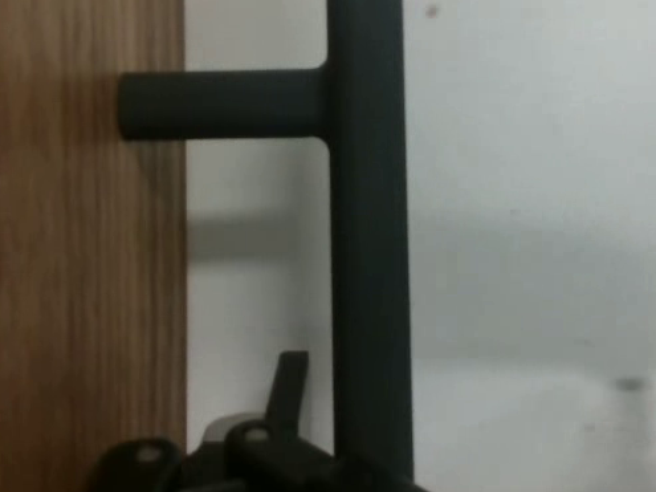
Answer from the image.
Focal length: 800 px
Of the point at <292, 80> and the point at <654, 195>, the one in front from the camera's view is the point at <292, 80>.
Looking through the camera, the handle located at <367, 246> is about 144 mm away.
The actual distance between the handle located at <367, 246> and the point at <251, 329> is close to 89 mm.
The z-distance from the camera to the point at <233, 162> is 228 mm.
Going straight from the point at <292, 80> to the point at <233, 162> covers 79 mm.
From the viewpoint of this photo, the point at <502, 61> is 223 mm away.
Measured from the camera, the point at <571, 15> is 222 mm away.
